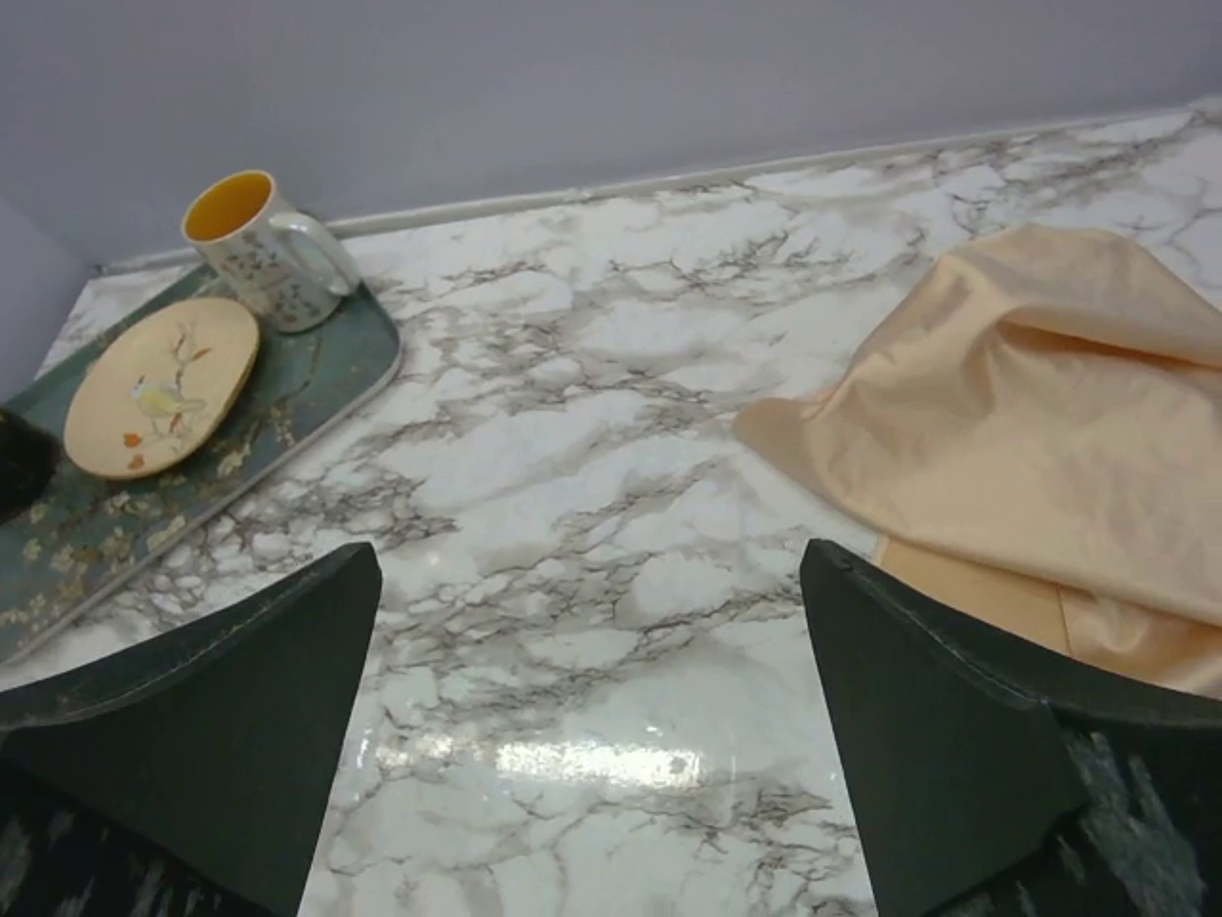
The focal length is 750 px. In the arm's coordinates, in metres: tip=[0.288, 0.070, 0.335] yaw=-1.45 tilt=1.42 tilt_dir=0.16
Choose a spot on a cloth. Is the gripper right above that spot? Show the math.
Cloth: at (1024, 425)
Where the gripper would land: (764, 788)
Error right in the image ~ 0.180 m
Error up in the image ~ 0.192 m
Image right, in the arm's axes = (cos(yaw), sin(yaw)) = (cos(-1.45), sin(-1.45)) = (0.121, -0.993)
Image up, in the arm's axes = (-sin(yaw), cos(yaw)) = (0.993, 0.121)
Move = error right * image right + error up * image up = 0.180 * (0.121, -0.993) + 0.192 * (0.993, 0.121) = (0.212, -0.156) m
New position = tip + move = (0.288, 0.070) + (0.212, -0.156) = (0.500, -0.086) m
Length of the move = sqrt(0.212**2 + (-0.156)**2) = 0.263 m
Lined up (within 0.02 m)? 0.263 >= 0.02, so no
